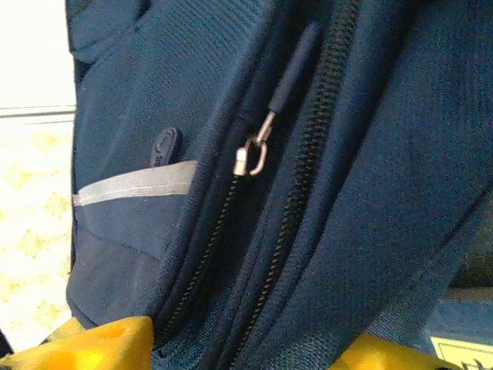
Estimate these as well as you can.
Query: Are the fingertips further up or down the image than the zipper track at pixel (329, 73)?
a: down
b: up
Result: a: down
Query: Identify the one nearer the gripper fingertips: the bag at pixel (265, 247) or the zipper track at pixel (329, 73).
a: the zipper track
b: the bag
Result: b: the bag
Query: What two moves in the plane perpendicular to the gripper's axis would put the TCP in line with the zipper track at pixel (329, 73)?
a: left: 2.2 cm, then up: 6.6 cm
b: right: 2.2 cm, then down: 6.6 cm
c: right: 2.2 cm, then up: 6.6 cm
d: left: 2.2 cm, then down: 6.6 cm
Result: c: right: 2.2 cm, then up: 6.6 cm
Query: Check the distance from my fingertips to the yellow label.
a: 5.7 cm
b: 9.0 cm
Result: b: 9.0 cm
